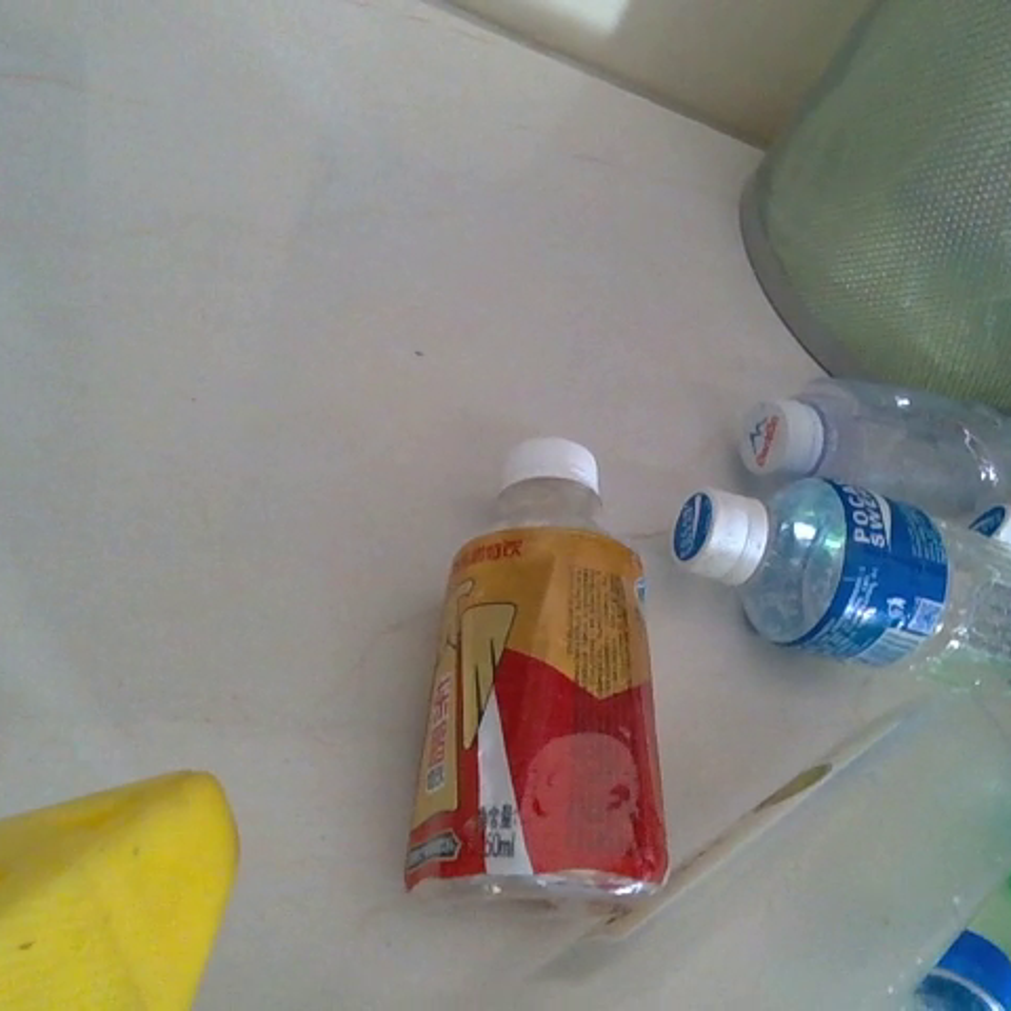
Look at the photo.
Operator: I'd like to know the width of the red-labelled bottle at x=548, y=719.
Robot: Approx. 57 mm
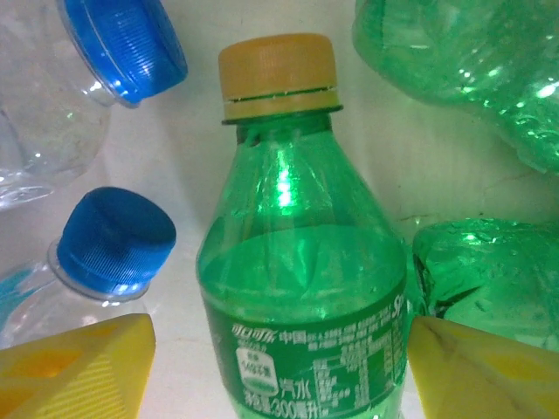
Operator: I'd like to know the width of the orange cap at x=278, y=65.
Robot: Approx. 17 mm
